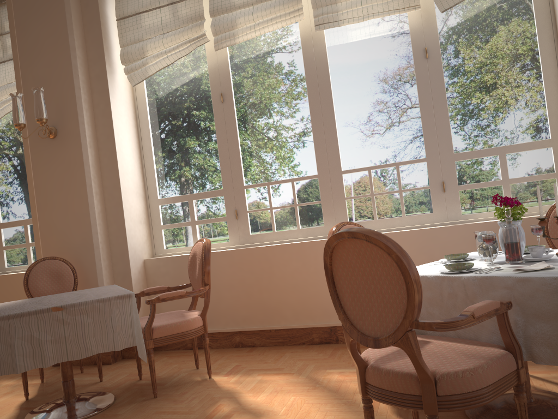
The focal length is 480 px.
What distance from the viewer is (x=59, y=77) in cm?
400

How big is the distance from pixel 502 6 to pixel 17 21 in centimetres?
388

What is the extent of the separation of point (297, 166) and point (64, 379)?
224 cm

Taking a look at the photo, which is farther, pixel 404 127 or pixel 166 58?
pixel 166 58

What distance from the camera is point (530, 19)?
337 centimetres

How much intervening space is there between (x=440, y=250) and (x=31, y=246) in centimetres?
383

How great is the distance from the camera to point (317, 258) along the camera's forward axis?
12.2 feet

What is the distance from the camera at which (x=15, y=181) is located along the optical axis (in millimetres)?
4823

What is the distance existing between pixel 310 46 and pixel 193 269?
197cm

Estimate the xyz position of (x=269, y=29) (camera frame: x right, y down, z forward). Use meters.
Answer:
(-0.07, -1.44, 3.75)

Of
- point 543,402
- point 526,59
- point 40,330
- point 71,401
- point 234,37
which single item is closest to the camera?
point 543,402

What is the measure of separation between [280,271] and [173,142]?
1.50m

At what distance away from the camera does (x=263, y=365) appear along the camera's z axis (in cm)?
337

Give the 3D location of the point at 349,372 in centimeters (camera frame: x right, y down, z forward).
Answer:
(43, 97, 300)

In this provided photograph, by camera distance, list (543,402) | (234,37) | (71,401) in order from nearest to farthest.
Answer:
(543,402), (71,401), (234,37)

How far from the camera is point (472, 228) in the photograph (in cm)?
337

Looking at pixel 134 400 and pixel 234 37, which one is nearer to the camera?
pixel 134 400

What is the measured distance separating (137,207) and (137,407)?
6.09 feet

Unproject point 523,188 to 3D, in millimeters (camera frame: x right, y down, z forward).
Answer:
(1727, -189, 3407)

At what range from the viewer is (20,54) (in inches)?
162

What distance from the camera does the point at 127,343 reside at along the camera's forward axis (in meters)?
2.76

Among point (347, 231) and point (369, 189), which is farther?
point (369, 189)

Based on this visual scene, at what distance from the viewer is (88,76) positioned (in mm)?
4075
